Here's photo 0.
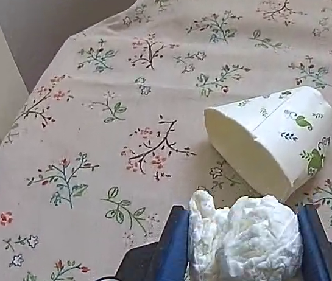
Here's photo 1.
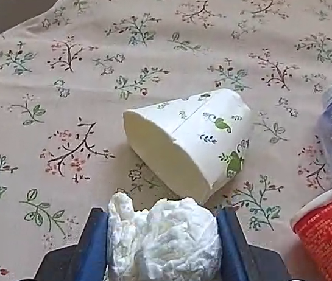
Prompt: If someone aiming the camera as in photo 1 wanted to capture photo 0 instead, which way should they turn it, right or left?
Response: left

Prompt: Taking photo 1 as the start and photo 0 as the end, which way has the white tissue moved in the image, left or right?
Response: right

